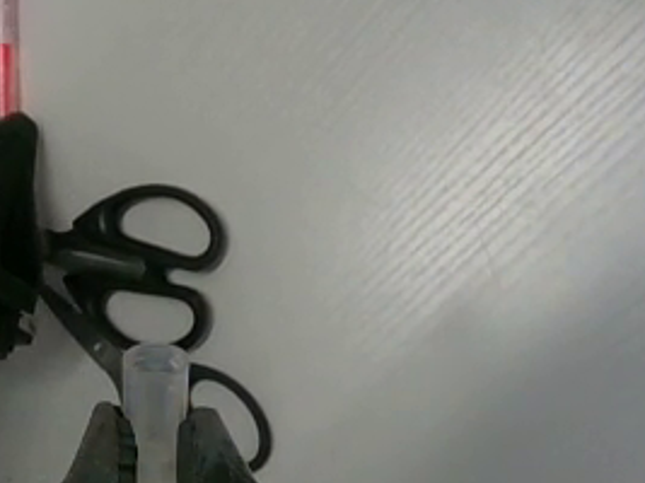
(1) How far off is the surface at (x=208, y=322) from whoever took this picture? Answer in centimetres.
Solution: 34.9 centimetres
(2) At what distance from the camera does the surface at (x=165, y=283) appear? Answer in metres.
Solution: 0.351 metres
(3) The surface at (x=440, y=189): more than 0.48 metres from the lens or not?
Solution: no
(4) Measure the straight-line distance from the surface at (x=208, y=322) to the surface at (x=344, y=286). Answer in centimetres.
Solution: 5.2 centimetres
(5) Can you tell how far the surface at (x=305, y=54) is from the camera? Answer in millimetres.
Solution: 343 millimetres
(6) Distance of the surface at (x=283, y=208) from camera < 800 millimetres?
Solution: yes
